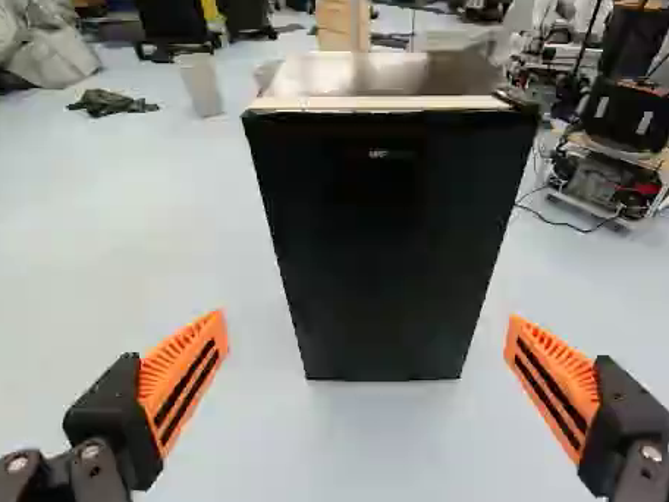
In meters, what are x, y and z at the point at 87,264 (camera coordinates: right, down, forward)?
(-1.036, 0.058, 1.586)

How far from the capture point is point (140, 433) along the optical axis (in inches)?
4.68

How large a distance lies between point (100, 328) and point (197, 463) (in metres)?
0.657

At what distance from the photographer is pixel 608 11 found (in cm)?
182.6

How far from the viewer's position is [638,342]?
3.494ft

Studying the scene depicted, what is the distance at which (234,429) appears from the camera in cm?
100.7

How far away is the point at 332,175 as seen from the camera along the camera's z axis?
0.601 metres

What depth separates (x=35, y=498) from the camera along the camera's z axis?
107 millimetres

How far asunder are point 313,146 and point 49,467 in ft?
1.687

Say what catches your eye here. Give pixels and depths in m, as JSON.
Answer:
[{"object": "black fridge", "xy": [385, 237], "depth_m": 0.679}]

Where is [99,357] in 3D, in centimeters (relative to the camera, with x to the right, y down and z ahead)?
(-76.3, 34.8, 122.9)

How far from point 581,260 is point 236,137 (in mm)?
2213

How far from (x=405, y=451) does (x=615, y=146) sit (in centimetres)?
127.5

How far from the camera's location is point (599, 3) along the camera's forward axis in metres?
1.770

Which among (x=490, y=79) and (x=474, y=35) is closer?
(x=490, y=79)

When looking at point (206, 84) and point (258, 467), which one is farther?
point (206, 84)

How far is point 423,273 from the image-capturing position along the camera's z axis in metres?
0.739

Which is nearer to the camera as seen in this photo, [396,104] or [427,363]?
[396,104]
